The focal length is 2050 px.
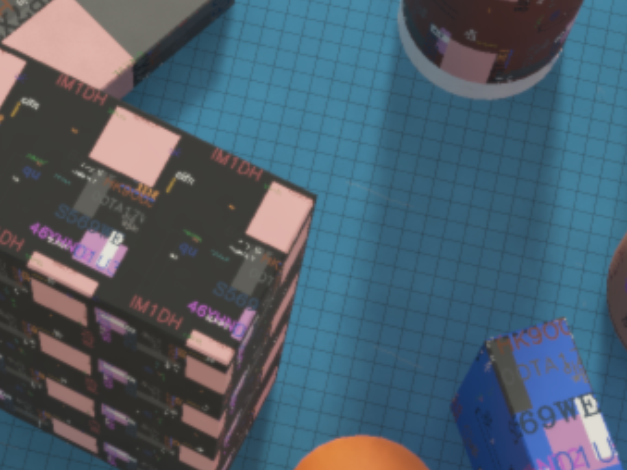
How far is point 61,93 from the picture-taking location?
24.31 inches

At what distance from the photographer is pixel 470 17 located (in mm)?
783

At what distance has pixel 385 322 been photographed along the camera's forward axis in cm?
80.8

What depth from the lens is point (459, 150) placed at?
0.836m

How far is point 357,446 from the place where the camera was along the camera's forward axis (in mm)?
739

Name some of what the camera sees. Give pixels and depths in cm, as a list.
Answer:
- box (52, 245): 60.1 cm

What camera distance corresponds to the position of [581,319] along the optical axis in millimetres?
815

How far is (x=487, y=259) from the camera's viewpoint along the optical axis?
0.821 metres
